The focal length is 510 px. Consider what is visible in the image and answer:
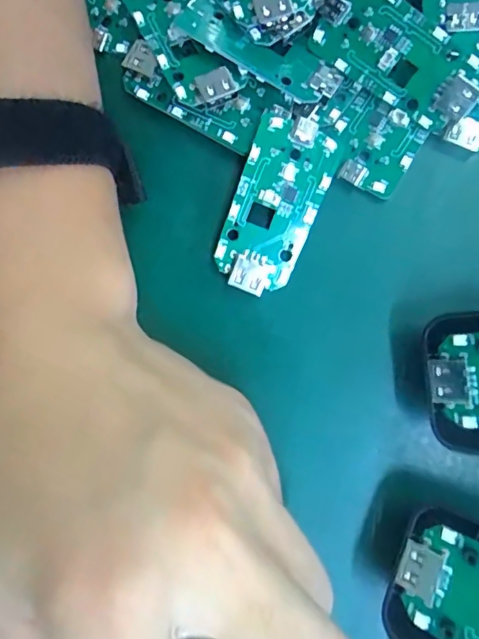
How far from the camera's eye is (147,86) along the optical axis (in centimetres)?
18.5

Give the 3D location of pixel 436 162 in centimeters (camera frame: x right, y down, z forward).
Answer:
(7.4, -5.9, 18.5)

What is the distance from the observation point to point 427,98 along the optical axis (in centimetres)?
17.5

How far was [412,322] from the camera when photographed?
0.631 feet

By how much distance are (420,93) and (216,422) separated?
0.442ft

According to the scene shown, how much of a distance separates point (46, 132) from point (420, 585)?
0.583 feet

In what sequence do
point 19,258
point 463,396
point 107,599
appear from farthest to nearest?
point 463,396, point 19,258, point 107,599

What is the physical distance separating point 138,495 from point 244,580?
0.03 meters

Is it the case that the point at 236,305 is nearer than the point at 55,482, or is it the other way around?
the point at 55,482

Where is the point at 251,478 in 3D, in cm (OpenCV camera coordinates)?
(0.3, 4.1, 14.2)

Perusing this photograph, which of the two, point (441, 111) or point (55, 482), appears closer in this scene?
point (55, 482)

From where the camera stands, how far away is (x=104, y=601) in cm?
11.2

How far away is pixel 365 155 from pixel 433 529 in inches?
5.00

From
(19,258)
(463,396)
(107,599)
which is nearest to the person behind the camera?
(107,599)

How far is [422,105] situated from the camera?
0.18 m

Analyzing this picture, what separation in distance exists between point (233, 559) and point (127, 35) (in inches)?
7.33

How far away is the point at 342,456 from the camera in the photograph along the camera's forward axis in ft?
0.65

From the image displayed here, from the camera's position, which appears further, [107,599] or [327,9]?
[327,9]

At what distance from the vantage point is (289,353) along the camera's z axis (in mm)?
197

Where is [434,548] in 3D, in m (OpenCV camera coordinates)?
(0.060, 0.068, 0.170)

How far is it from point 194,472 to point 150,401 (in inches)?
0.91

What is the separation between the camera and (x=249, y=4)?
0.17 metres

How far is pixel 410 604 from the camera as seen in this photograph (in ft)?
0.56
